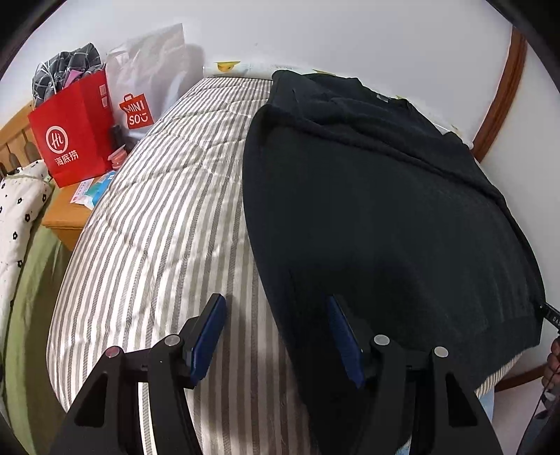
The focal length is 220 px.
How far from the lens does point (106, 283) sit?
11.3 centimetres

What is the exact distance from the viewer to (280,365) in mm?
106

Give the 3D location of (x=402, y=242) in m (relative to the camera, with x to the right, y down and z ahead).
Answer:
(0.105, 0.000, 0.159)

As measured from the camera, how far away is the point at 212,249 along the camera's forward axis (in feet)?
0.464

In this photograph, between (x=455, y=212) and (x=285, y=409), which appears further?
(x=455, y=212)

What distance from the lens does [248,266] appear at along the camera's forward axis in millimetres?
138

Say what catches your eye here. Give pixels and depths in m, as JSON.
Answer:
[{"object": "striped mattress", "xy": [168, 224], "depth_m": 0.147}, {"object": "black sweatshirt", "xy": [378, 224], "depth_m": 0.166}]

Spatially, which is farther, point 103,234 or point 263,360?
point 103,234

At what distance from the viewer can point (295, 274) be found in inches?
5.24

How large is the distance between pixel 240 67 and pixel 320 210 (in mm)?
452

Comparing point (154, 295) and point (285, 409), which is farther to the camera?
point (154, 295)

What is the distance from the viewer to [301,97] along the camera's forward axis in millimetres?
265

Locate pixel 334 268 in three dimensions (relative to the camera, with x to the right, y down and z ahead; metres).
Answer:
(0.038, 0.017, 0.139)

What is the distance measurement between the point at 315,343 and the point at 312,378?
21mm

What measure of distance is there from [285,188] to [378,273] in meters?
0.098

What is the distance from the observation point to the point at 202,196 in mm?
166

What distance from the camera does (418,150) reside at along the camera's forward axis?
24.9 centimetres

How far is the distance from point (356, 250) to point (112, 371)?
6.23 inches
